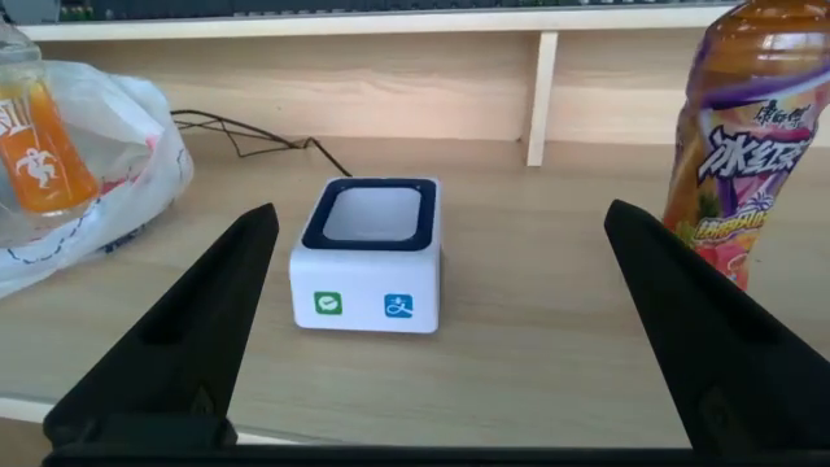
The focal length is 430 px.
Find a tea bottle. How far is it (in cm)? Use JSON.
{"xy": [741, 148], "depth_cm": 22.7}
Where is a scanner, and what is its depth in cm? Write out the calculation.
Location: (367, 257)
Endpoints: (291, 253), (440, 256)
Span in the image = sqrt((440 - 291)^2 + (256 - 253)^2) = 149 px
Physical span: about 9.5 cm
Distance from the camera = focal length * physical span / span in the image = 430 * 9.5 / 149 = 27.4 cm
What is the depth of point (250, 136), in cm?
67.3
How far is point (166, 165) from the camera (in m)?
0.44
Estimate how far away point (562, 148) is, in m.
0.58
